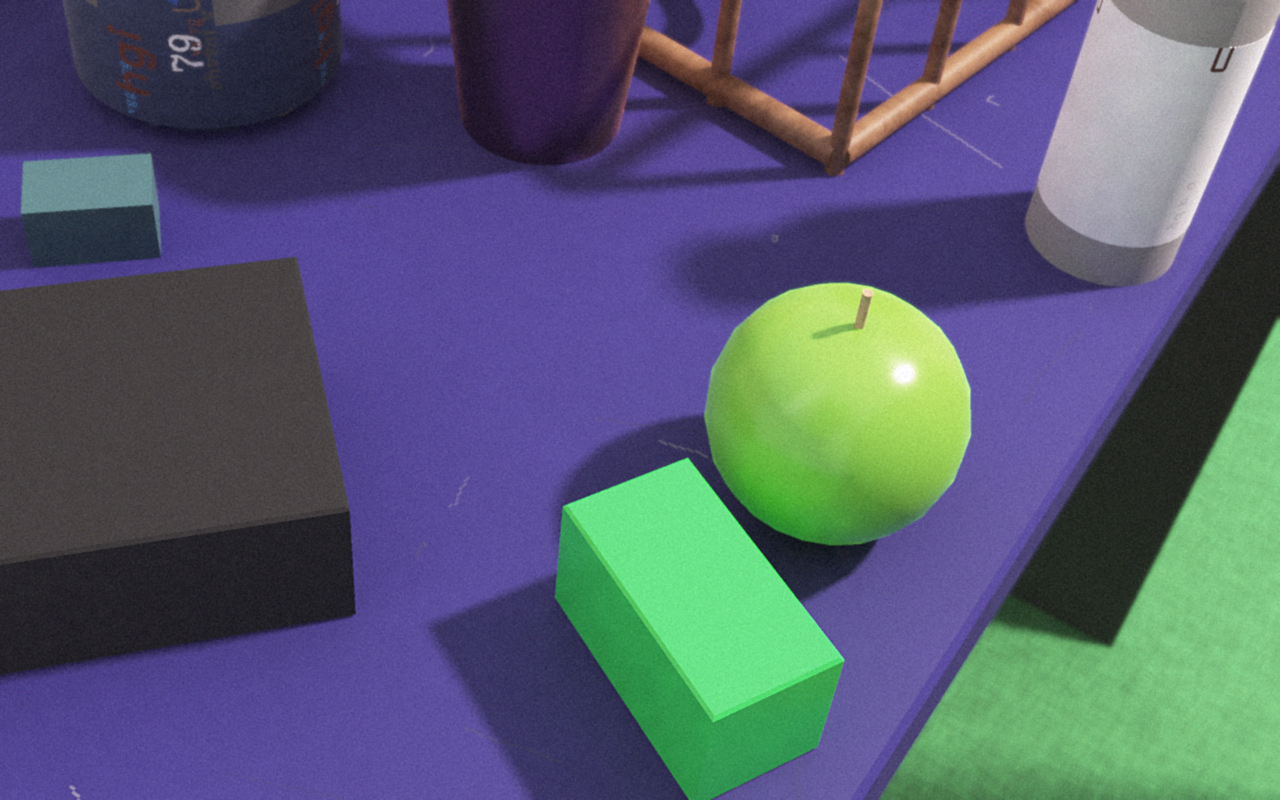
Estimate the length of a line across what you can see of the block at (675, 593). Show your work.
True span ≈ 7.0 cm
Edges: (607, 489), (787, 761)
Apparent span = √((787 − 607)² + (761 − 489)²) = 326 px
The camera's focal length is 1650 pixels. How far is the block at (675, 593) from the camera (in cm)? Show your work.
Distance from the camera = focal length × true span ÷ apparent span = 1650 × 7.0 ÷ 326 = 35.4 cm
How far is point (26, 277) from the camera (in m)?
0.44
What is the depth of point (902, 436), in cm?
36.3
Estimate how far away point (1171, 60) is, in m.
0.42
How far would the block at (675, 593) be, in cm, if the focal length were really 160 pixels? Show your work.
Distance from the camera = focal length × true span ÷ apparent span = 160 × 7.0 ÷ 326 = 3.4 cm
